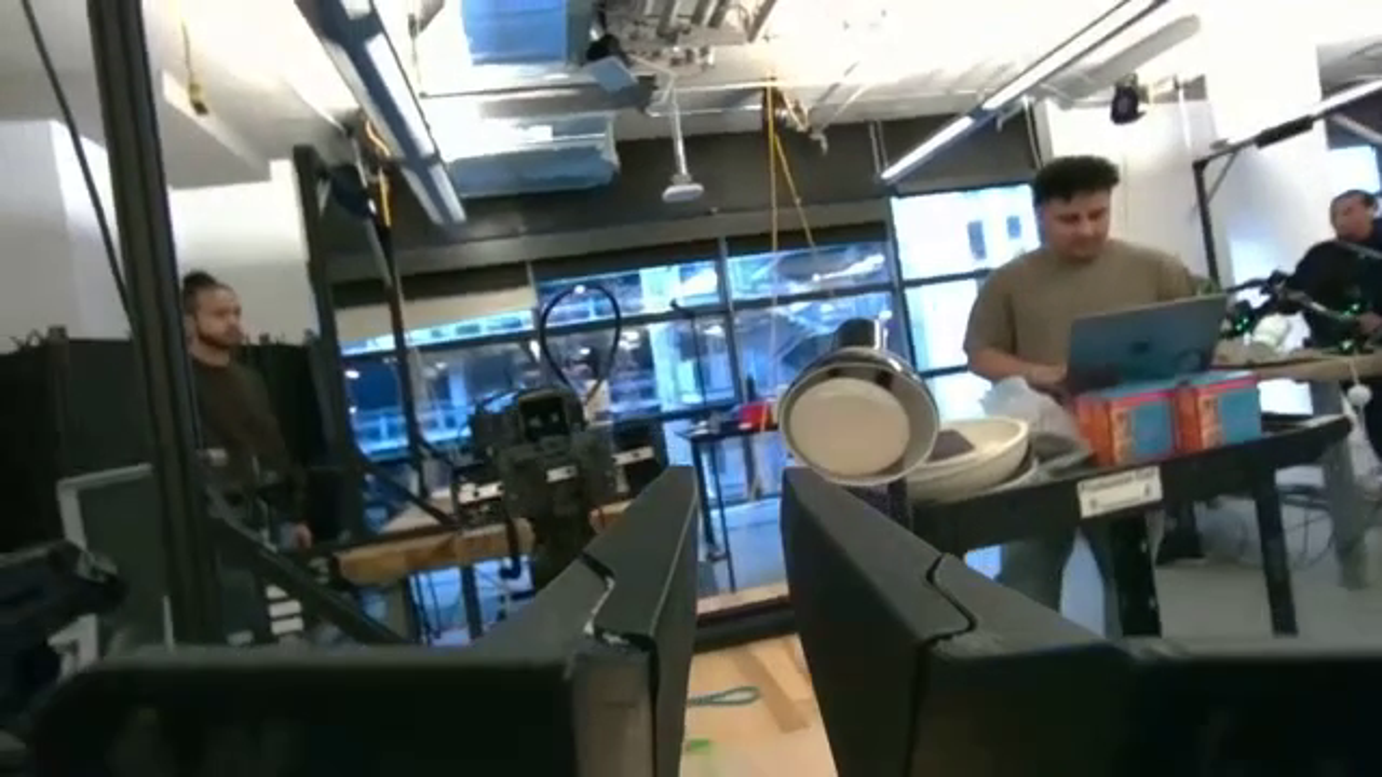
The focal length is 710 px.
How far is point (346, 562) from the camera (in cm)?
169.3
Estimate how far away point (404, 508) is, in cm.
221.8
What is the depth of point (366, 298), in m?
3.95
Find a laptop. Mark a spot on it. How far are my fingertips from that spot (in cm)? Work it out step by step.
Where the fingertips would meet: at (755, 505), depth ≈ 10.9 cm
Laptop: at (1134, 344), depth ≈ 152.1 cm
Forward = object depth − fingertip depth = 152.1 − 10.9 = 141.2 cm
Right of the fingertips ≈ 96.4 cm
Down from the fingertips ≈ -10.8 cm
Total distance = √(forward² + right² + down²) = √(141.2² + 96.4² + (-10.8)²) = 171.3 cm
